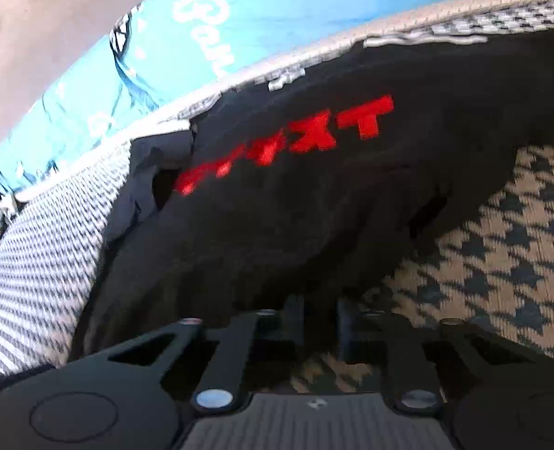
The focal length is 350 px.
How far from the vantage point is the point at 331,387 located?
15.4cm

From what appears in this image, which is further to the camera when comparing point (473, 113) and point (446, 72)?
point (446, 72)

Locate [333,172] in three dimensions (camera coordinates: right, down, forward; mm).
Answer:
(37, -35, 229)

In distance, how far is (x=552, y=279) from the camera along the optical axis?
0.401ft

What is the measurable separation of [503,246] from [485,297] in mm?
29

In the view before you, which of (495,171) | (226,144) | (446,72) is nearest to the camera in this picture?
(495,171)

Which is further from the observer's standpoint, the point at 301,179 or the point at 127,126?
the point at 127,126

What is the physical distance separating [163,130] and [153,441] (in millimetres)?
379

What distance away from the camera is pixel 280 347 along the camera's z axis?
0.088m

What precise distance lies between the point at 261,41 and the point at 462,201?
0.355 meters

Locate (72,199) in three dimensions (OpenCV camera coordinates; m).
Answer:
(-0.362, -0.042, 0.536)

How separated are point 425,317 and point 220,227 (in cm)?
16.2

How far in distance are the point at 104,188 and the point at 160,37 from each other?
236 mm

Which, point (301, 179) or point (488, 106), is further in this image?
point (301, 179)

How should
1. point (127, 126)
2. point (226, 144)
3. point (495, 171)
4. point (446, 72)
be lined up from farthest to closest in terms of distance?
point (127, 126) → point (226, 144) → point (446, 72) → point (495, 171)

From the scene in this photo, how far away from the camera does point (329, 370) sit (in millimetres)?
159

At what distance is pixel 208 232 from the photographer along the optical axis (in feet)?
0.868

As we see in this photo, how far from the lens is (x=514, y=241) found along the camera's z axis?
0.145 metres

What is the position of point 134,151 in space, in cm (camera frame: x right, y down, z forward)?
(-17.5, -8.8, 39.1)

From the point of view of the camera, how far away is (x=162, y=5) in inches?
16.33

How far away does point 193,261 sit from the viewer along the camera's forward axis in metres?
0.244

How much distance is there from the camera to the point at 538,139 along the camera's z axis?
161mm

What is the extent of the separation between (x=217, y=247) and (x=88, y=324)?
6.33 inches
